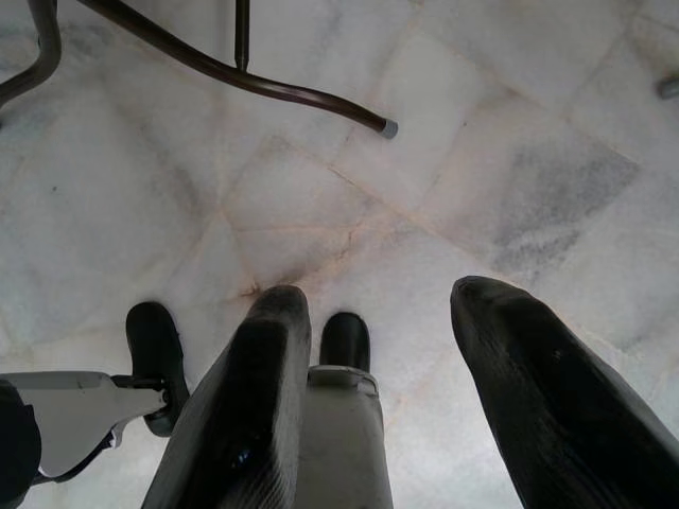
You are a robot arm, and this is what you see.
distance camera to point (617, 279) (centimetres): 62.6
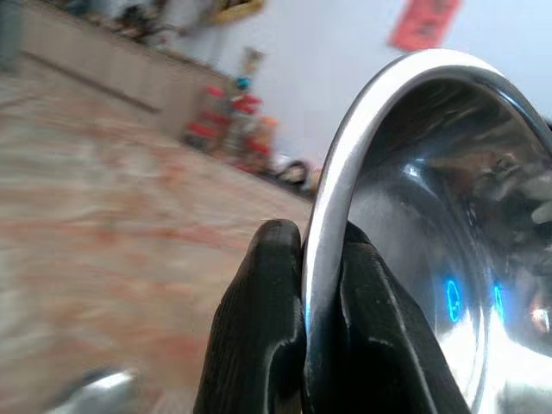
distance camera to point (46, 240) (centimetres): 35.9
